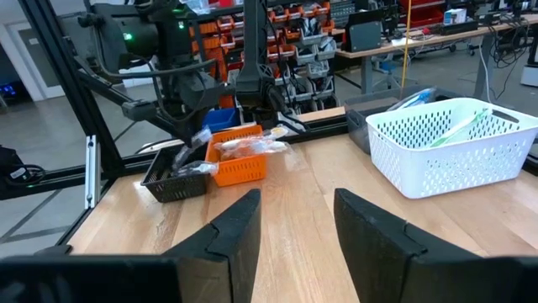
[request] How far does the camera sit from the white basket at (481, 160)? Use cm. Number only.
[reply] 35.9
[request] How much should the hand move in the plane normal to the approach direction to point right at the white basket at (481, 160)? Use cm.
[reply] 27.1 right, 8.0 down
